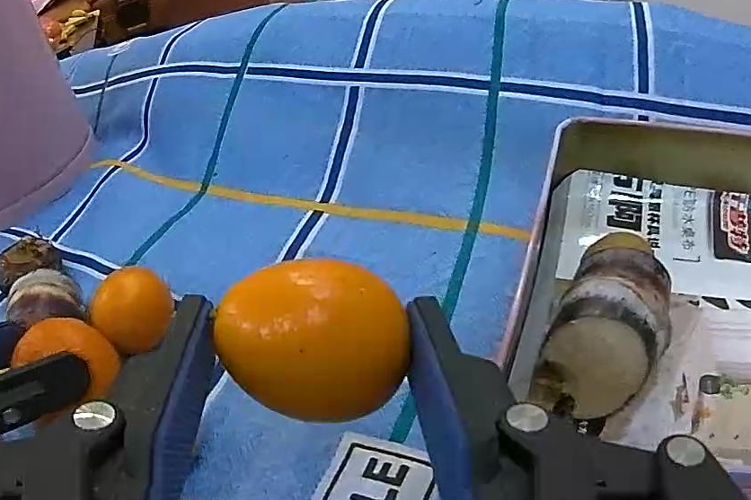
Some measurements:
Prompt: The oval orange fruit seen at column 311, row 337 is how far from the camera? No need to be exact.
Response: About 10 cm

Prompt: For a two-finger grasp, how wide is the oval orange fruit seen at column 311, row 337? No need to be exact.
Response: About 4 cm

